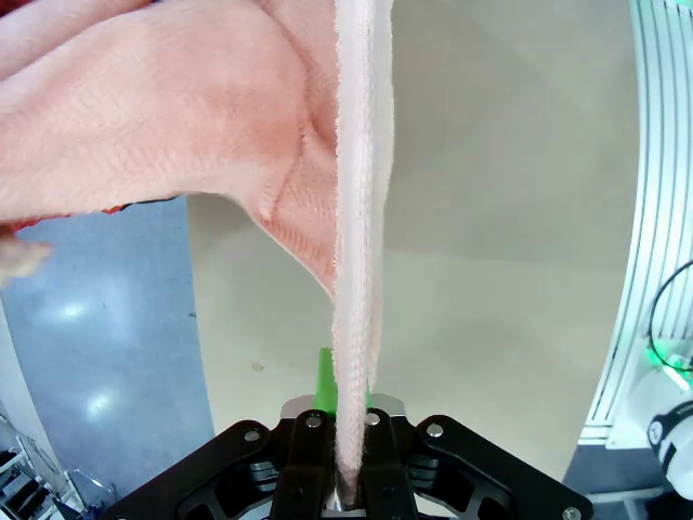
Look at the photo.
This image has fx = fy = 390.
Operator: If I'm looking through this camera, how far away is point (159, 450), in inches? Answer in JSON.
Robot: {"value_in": 80.9}
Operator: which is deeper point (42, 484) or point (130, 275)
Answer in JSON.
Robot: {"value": "point (42, 484)"}
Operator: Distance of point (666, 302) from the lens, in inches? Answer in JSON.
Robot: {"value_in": 20.3}
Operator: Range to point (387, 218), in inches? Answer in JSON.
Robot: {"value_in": 18.5}
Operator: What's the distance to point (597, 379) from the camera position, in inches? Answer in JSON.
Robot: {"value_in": 17.6}
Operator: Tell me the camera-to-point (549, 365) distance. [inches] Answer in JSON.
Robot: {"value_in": 18.2}
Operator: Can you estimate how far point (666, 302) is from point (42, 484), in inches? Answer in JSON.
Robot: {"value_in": 214.1}
